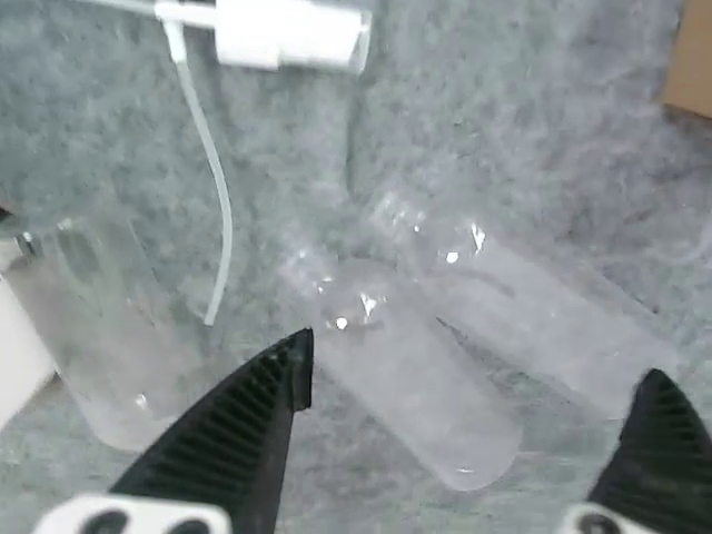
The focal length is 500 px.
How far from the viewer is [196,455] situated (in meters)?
0.09

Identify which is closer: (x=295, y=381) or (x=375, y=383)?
(x=295, y=381)

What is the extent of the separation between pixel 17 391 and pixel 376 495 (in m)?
0.16

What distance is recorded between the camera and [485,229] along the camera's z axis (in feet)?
0.62

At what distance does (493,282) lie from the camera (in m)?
0.20

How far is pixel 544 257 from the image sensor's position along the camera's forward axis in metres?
0.19

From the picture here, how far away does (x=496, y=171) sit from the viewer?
0.18 metres

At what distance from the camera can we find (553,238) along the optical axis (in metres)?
0.19

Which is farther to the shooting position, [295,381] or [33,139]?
[33,139]

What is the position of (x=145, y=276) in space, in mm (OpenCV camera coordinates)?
(-86, 3, 196)

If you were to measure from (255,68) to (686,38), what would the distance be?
0.14 meters

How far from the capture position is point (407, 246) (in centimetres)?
19.1

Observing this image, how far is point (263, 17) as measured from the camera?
147 millimetres

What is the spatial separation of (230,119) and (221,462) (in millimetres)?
120

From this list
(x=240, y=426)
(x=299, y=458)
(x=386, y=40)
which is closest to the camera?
(x=240, y=426)

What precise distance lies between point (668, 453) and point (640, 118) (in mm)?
124

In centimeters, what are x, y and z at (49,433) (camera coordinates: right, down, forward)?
(-15.5, 8.1, 24.5)

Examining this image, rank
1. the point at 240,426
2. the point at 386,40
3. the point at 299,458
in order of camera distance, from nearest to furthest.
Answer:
the point at 240,426
the point at 386,40
the point at 299,458

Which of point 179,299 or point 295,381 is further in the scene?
point 179,299

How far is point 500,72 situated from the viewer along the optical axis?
166 millimetres

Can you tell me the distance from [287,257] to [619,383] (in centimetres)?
15.2

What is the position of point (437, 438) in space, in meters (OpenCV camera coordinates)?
(0.032, 0.078, 0.228)

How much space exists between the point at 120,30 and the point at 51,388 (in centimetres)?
16.5
